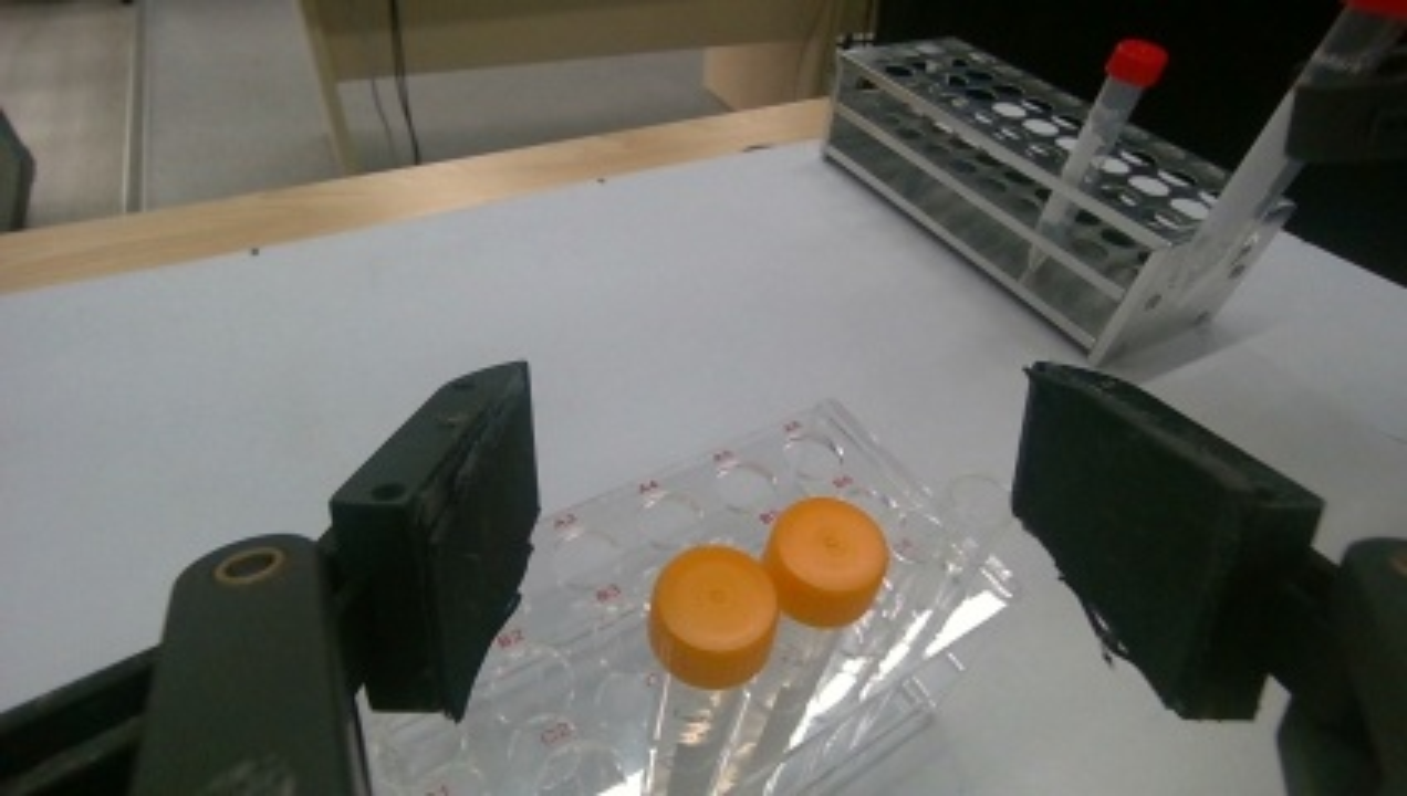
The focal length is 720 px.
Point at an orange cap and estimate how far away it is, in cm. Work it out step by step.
Pixel: (827, 548)
Opposite edges: (805, 620), (844, 501)
Size in the image = √((844 - 805)² + (620 - 501)²) = 125 px
Physical size ≈ 2.2 cm
Depth = focal length × physical size / size in the image = 720 × 2.2 / 125 = 12.7 cm
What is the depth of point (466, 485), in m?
0.074
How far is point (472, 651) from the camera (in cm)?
7.7
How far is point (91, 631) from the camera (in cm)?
22.4
